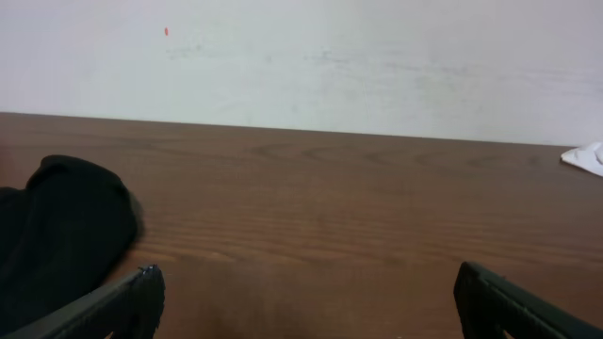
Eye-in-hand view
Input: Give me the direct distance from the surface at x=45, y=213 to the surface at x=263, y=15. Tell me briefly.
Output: It comes to 42.7 cm.
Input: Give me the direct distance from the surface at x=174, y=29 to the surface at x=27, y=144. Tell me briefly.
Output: It comes to 30.2 cm.
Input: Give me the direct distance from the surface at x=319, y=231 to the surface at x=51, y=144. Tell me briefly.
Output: It comes to 46.2 cm.
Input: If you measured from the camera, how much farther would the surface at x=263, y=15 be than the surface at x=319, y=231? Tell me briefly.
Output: 15.5 cm, approximately.
